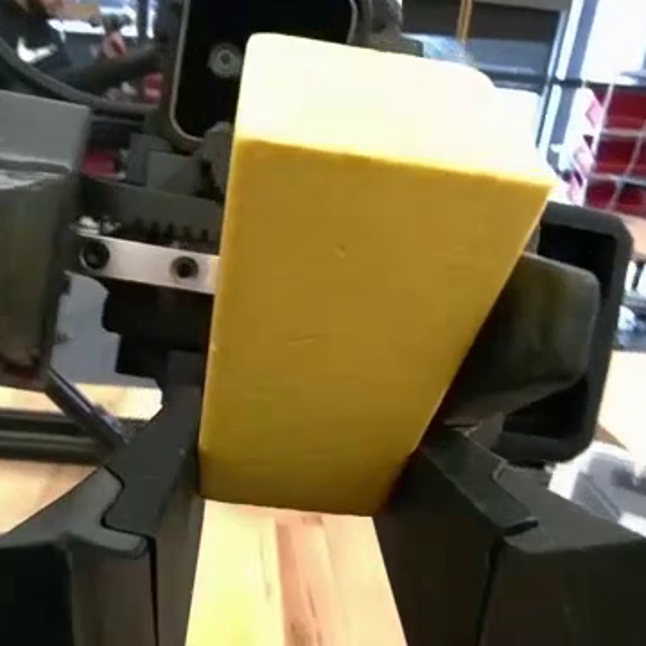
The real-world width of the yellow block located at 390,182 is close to 3.1 centimeters.
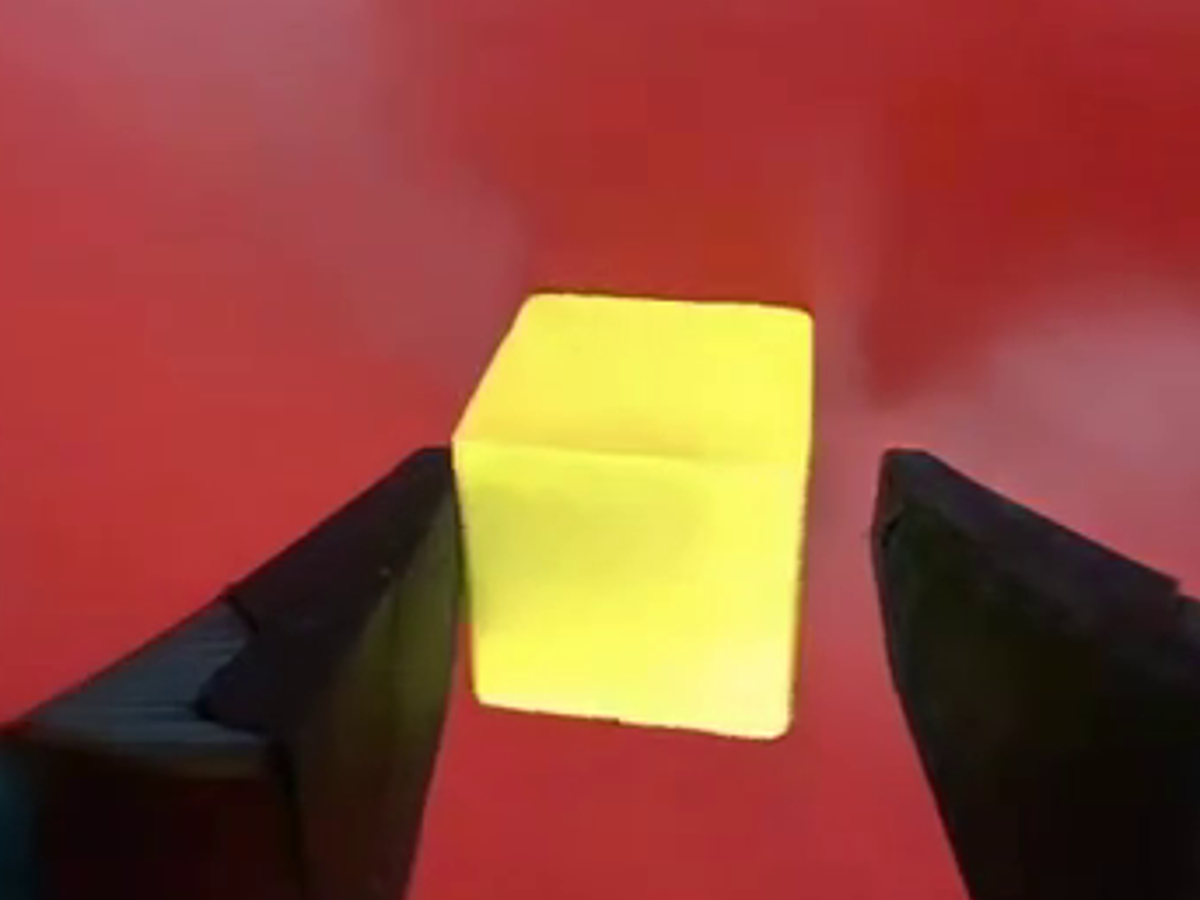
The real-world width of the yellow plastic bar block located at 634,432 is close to 2.9 centimeters.
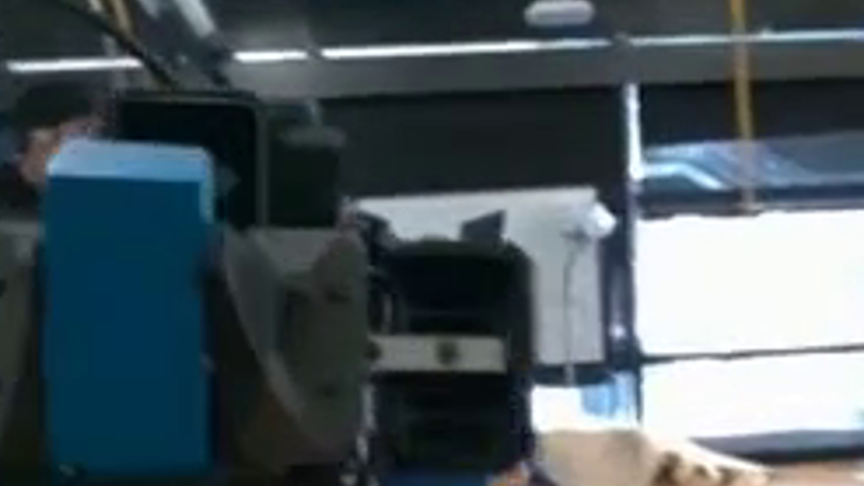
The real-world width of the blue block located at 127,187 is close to 3.0 centimeters.
